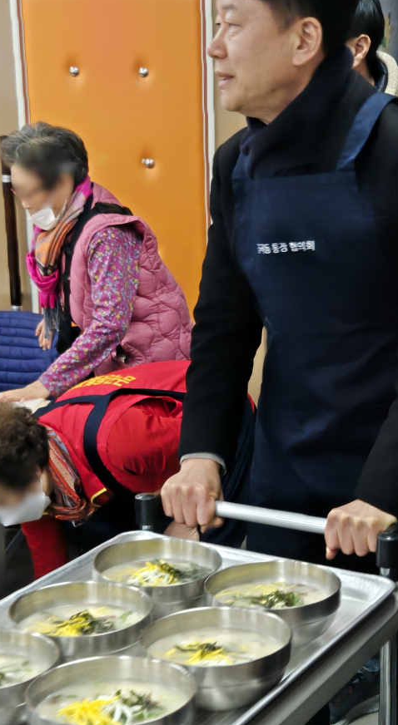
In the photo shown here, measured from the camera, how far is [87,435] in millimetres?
2184

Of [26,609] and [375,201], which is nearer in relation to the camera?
[26,609]

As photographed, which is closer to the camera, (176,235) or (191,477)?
(191,477)

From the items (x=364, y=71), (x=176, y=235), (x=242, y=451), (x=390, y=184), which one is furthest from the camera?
(x=176, y=235)

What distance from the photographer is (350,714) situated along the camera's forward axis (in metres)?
2.22

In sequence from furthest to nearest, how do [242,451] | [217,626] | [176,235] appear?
[176,235] > [242,451] > [217,626]

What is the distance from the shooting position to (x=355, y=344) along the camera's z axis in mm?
1386

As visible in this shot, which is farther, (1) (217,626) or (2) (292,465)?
(2) (292,465)

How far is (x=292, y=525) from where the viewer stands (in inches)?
50.2

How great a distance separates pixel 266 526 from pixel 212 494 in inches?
8.9

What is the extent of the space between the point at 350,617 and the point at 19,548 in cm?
238

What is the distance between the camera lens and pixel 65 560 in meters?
2.51

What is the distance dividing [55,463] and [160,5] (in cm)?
216

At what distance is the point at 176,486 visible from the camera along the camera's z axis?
140 centimetres

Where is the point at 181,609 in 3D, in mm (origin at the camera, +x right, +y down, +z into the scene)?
(-20, 290, 1146)

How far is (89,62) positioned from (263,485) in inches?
105

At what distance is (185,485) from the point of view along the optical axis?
1.39m

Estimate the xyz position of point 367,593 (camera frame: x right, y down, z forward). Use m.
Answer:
(0.21, 0.28, 1.20)

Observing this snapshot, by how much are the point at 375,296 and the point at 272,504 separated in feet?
1.28

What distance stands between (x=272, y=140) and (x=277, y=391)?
0.38 m

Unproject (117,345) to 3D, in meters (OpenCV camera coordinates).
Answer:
(-0.22, -0.05, 2.65)

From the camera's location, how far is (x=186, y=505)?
4.57 feet

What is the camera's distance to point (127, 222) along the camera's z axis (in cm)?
261
